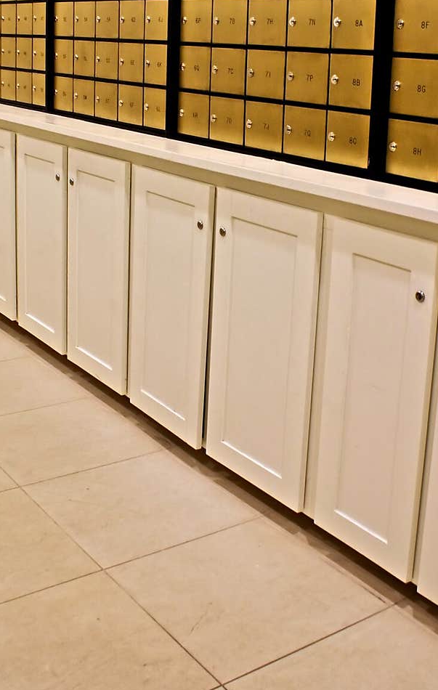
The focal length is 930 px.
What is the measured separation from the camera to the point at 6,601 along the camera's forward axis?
202cm

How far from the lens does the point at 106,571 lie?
2.15 metres

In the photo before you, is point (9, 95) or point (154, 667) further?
point (9, 95)

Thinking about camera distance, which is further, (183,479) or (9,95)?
(9,95)

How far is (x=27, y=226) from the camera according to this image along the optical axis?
11.3ft

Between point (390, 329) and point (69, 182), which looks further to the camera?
point (69, 182)

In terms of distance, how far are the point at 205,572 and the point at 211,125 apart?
129 centimetres

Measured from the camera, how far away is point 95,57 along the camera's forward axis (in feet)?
10.7

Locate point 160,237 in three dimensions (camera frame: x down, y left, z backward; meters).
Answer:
(-0.31, 0.17, -2.68)

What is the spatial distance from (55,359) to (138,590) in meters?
1.58

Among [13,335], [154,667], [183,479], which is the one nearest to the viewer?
[154,667]

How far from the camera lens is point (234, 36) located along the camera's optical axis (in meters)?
2.54

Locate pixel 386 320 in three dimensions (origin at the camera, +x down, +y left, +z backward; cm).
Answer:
(-5, -35, -196)

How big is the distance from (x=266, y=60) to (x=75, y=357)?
1.30 meters

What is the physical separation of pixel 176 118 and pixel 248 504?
121 cm

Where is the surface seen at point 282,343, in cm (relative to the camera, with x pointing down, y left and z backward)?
(0, -15, -227)

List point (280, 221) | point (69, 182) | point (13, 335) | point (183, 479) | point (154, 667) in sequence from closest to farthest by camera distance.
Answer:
point (154, 667) → point (280, 221) → point (183, 479) → point (69, 182) → point (13, 335)

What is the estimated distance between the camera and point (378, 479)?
6.73 feet

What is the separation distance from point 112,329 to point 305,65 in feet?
3.57

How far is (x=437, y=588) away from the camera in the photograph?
1936 millimetres

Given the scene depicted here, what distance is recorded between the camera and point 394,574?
2036mm

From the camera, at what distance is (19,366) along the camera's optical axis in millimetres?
3430

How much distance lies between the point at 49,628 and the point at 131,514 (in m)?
0.51
